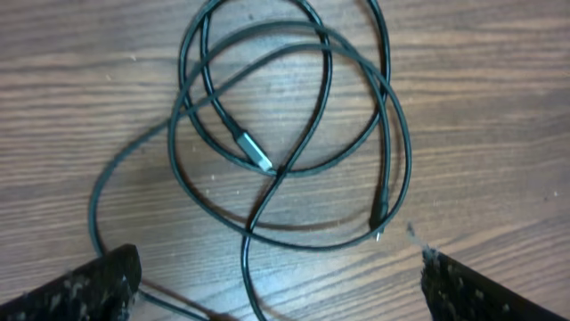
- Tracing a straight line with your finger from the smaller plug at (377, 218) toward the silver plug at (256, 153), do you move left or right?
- Left.
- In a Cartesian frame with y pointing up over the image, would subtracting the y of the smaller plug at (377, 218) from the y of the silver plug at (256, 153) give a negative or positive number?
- Positive.
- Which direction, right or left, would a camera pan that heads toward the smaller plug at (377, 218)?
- Right.
